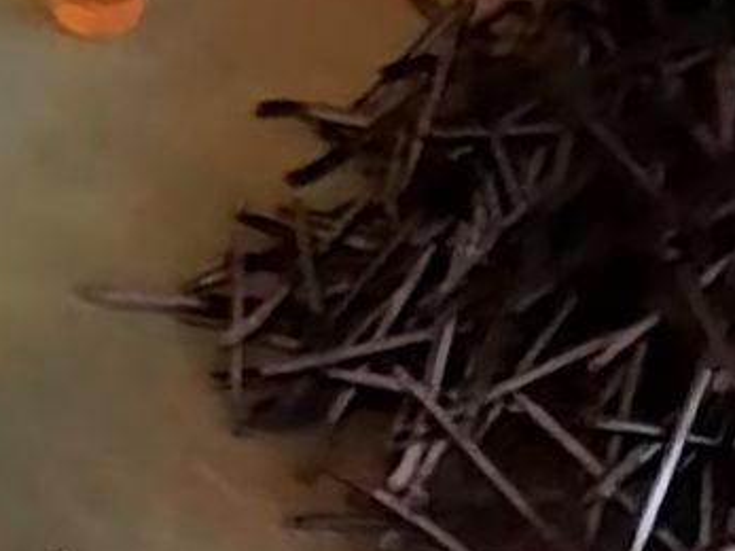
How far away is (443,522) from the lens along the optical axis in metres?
0.525

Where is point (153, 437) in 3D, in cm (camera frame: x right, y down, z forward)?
(-7.6, 5.8, 55.7)

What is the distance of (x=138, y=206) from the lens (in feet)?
2.076

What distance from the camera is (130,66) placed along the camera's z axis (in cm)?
67.8

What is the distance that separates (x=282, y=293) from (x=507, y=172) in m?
0.092

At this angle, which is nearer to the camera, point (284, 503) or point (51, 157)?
point (284, 503)

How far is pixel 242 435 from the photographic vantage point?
55.5 cm

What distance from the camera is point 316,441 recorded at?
0.548 m

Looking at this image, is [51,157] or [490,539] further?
[51,157]

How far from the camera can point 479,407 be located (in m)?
0.524

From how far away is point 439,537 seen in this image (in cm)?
51.6

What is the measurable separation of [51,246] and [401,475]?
0.179 meters

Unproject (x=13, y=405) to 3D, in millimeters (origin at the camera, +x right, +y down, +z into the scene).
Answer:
(-129, 48, 566)

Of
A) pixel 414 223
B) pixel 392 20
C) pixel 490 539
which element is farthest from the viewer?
pixel 392 20

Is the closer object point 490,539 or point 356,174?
point 490,539

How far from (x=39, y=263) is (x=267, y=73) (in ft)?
0.462

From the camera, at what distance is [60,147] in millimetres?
649

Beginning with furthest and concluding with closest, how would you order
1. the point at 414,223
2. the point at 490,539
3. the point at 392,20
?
the point at 392,20
the point at 414,223
the point at 490,539

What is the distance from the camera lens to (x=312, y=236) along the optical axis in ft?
1.970

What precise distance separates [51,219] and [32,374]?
3.02 inches

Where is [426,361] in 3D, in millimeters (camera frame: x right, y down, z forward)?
(20, 29, 541)

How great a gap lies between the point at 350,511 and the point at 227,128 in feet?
0.655

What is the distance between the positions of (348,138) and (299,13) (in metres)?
0.089
